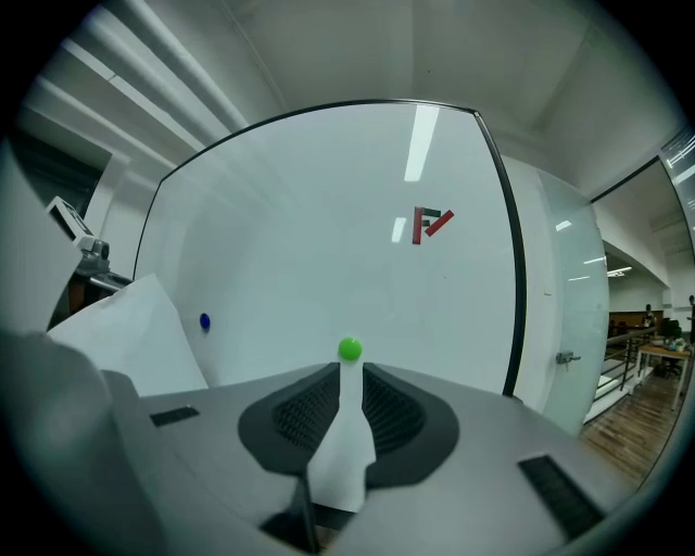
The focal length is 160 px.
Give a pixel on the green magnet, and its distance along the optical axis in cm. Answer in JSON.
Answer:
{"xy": [349, 349], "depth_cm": 20.2}

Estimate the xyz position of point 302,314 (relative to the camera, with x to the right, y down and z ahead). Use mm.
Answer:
(-64, 49, 219)

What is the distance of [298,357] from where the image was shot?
0.695 ft

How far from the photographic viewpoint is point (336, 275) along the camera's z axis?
0.717 feet

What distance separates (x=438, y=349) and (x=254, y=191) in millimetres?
402

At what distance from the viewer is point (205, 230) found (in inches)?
11.25

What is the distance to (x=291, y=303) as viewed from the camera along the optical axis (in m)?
0.22

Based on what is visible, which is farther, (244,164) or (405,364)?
(244,164)

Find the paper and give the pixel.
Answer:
[136, 338]

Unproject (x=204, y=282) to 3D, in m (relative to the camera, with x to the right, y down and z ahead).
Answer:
(-0.288, 0.007, 0.266)

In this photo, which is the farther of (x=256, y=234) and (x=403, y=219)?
(x=256, y=234)

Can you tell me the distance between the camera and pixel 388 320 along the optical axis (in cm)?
19.9

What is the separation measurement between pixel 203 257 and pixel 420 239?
40.5 cm

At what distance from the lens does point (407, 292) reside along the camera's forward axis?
0.656 feet

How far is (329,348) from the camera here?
207 mm

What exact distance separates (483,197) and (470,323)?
19.2 centimetres

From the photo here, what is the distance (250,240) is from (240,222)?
5.3 centimetres

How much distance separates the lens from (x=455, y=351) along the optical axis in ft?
0.59

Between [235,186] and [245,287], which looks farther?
[235,186]
